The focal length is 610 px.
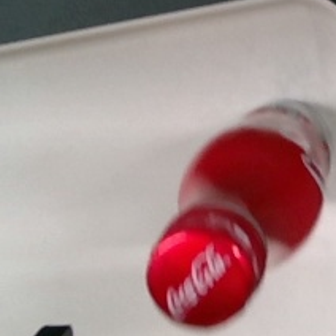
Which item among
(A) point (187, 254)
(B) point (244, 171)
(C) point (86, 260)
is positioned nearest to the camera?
(A) point (187, 254)

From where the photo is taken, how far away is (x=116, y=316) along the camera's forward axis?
36.2cm

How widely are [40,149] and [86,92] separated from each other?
0.138ft

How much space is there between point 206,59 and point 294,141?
9.5 cm

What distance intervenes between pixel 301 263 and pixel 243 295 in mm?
156

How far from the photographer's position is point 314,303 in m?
0.330

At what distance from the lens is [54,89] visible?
0.345 m

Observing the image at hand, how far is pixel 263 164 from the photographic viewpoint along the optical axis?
0.735 feet

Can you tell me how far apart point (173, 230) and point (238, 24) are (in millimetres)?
159

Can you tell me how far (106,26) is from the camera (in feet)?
1.081

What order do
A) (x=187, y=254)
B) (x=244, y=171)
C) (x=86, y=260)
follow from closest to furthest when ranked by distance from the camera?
(x=187, y=254) → (x=244, y=171) → (x=86, y=260)

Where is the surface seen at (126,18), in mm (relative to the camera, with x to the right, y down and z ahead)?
(-21, -79, 328)

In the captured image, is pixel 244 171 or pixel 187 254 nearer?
pixel 187 254

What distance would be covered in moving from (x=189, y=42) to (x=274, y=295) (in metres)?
0.145

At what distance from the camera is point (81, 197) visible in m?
0.353

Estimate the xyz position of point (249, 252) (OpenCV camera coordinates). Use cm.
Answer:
(2.4, 2.5, 18.1)

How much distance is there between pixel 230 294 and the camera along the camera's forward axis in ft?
0.591

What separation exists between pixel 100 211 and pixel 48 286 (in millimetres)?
55

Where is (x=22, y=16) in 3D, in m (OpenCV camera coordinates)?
(-0.076, -0.082, 0.343)

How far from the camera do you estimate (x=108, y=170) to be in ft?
1.136

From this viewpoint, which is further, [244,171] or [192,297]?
[244,171]

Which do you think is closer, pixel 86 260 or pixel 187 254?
pixel 187 254

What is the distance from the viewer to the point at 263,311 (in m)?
0.338
